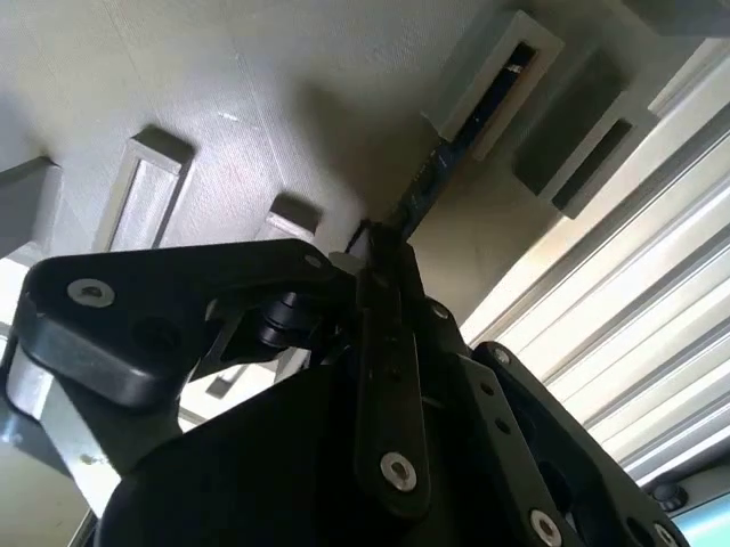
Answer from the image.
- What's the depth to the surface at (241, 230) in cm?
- roughly 16.1 centimetres
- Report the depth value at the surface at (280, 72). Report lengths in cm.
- roughly 13.6 centimetres
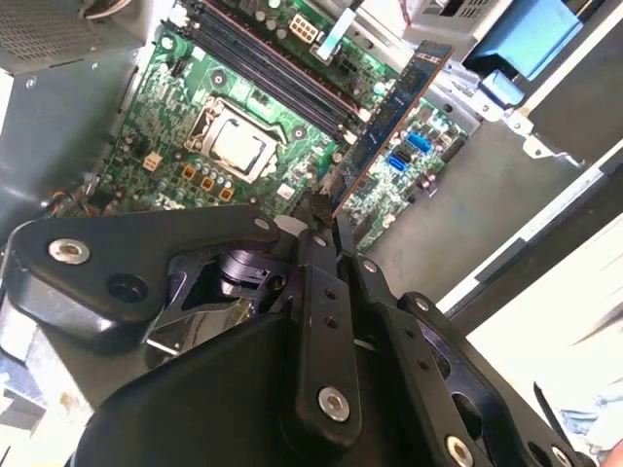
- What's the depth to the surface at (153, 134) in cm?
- roughly 32.4 centimetres
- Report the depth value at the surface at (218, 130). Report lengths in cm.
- roughly 31.6 centimetres
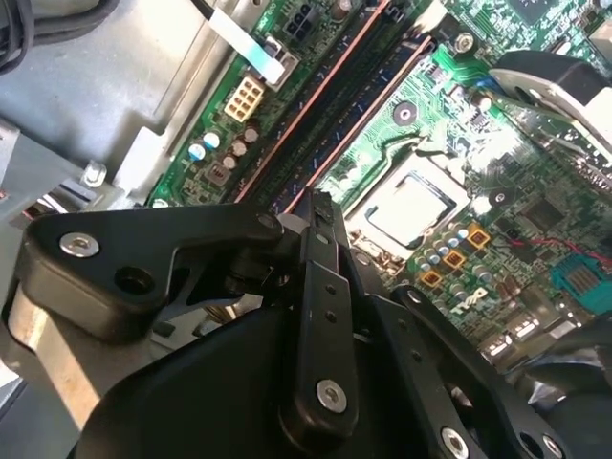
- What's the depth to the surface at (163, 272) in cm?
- roughly 7.4 centimetres
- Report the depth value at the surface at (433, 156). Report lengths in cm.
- roughly 19.6 centimetres
